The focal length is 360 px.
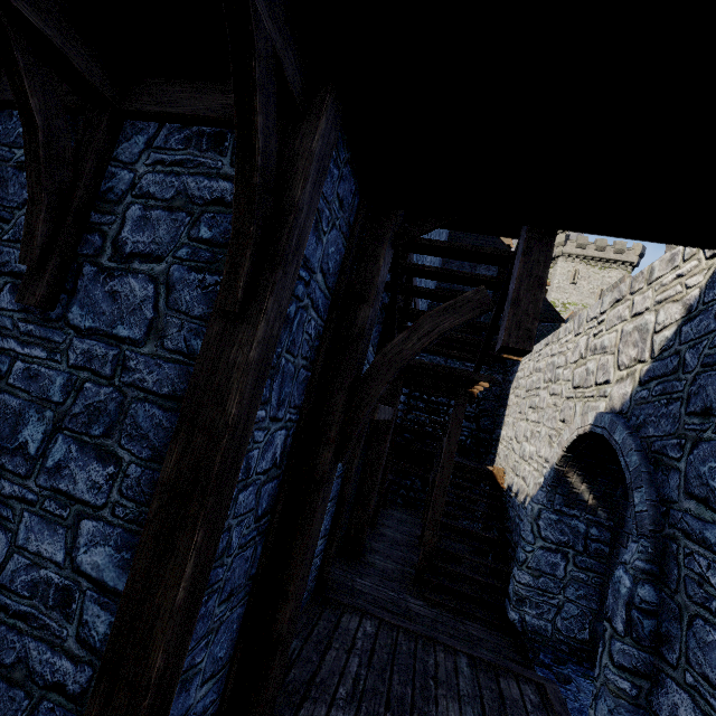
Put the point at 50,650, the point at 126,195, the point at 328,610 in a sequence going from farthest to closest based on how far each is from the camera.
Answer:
1. the point at 328,610
2. the point at 126,195
3. the point at 50,650

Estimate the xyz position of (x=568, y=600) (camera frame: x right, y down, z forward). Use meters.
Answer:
(3.55, 4.08, 6.03)

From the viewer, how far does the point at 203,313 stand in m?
2.23

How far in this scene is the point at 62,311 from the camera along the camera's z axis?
2.46 meters

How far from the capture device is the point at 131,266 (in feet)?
7.88

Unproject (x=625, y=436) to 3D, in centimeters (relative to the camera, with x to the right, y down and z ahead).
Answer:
(315, 93, 421)

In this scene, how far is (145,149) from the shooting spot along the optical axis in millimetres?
2549

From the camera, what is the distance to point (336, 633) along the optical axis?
486 centimetres

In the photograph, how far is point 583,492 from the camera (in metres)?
6.21

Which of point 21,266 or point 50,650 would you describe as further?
point 21,266

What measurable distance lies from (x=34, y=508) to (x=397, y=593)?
6.10 meters

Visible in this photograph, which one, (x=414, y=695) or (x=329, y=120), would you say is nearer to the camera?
(x=329, y=120)

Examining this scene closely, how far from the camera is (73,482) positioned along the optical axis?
2217mm

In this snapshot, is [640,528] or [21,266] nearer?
[21,266]

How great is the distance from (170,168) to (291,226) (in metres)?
1.15

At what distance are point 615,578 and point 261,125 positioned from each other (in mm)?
4827

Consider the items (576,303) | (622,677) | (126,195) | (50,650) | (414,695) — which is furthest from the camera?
(576,303)

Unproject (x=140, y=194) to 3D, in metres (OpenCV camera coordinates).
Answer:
(-1.51, -1.14, 2.49)

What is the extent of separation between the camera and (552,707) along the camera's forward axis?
454 cm

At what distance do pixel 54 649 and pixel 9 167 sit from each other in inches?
134

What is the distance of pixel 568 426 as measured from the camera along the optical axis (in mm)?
6270

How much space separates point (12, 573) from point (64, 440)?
0.84 metres

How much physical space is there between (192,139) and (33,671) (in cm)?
343
